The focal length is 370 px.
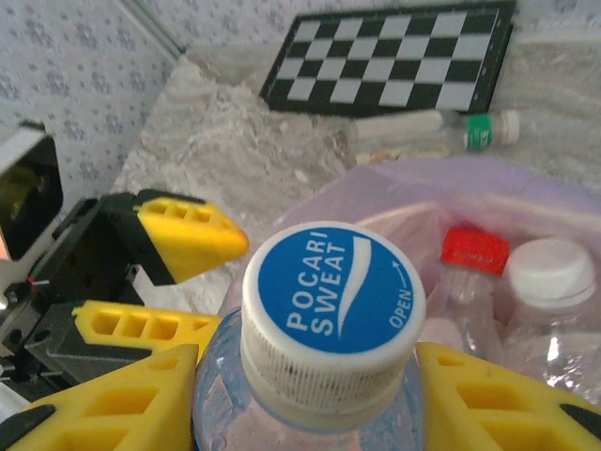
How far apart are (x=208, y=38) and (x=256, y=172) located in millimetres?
407

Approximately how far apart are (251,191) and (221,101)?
0.23 m

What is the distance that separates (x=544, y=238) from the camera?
0.524 ft

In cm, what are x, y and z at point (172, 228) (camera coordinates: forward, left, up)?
(20.6, 7.3, -0.2)

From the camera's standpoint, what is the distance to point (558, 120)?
0.45 m

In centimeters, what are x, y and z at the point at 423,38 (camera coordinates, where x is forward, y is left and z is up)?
(52.9, -17.8, 27.3)

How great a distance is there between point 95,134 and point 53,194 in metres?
0.71

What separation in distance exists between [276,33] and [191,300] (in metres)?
0.54

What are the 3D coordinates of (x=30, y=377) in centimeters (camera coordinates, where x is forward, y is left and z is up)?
(15.7, 11.7, -6.5)

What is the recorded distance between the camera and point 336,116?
59.1 centimetres

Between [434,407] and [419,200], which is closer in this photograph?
[434,407]

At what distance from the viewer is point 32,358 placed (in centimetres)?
15.9

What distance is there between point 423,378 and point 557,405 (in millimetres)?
23

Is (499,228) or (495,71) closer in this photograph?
(499,228)

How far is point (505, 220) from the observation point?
160mm

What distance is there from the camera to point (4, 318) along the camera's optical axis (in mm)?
157

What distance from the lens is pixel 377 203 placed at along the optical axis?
0.17 metres

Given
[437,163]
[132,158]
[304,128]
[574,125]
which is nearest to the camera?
[437,163]

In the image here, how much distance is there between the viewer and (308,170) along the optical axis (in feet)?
1.90

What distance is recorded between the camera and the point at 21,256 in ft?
0.51

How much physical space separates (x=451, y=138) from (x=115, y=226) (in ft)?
1.32

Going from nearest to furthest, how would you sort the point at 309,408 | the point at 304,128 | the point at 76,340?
the point at 309,408, the point at 76,340, the point at 304,128

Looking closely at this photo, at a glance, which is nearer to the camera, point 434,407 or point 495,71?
point 434,407
